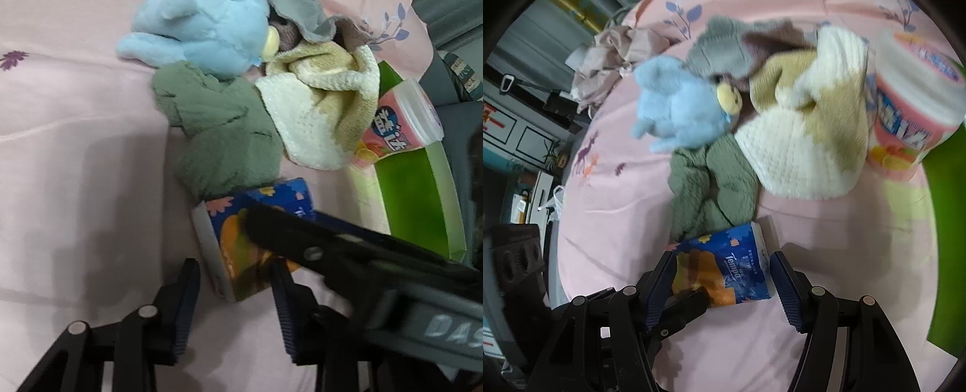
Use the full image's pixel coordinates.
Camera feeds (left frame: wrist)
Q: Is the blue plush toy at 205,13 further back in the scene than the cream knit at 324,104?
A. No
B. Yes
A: A
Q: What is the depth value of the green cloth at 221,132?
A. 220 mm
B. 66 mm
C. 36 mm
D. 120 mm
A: D
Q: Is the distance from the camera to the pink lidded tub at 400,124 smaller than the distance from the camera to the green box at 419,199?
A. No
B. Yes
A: B
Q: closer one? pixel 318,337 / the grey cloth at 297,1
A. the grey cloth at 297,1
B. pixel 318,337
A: B
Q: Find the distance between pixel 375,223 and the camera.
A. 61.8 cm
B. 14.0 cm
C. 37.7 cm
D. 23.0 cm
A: D
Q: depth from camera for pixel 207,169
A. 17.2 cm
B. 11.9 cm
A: B
